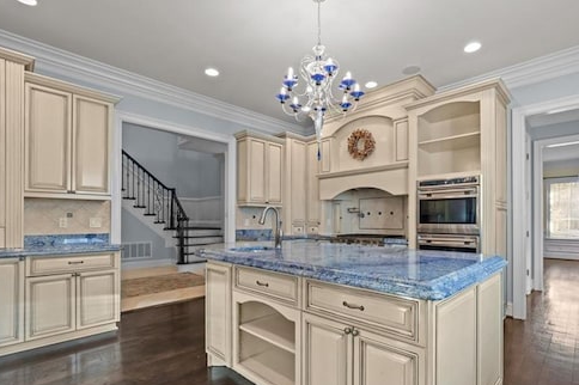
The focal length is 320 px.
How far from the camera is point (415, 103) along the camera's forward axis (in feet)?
12.6

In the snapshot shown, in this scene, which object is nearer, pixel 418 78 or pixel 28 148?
pixel 28 148

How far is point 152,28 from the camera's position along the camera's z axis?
10.6 ft

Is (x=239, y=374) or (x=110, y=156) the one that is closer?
(x=239, y=374)

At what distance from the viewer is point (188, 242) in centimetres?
751

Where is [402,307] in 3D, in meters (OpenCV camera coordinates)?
(0.45, 0.46, 1.21)

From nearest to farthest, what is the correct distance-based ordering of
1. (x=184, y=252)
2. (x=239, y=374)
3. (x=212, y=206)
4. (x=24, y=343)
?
(x=239, y=374) < (x=24, y=343) < (x=184, y=252) < (x=212, y=206)

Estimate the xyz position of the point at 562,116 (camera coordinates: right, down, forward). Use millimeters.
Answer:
(4050, -1112, 4514)

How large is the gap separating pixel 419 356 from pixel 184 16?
320 cm

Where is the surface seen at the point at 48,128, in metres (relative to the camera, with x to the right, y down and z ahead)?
(-2.29, -0.59, 3.27)

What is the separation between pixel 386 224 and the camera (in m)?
4.72

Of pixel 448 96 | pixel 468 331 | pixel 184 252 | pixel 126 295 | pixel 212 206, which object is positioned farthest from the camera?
pixel 212 206

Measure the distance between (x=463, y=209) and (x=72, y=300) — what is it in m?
4.02

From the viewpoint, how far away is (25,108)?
3.13 meters

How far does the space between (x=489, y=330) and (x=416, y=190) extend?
2.32m

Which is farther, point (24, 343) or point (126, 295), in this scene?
point (126, 295)

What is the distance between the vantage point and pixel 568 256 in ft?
26.3

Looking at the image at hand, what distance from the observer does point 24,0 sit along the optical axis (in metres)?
2.91

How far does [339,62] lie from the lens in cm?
373

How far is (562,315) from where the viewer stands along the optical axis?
137 inches

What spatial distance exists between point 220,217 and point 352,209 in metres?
4.67

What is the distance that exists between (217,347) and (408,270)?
5.28 feet

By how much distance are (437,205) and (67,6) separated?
401 centimetres
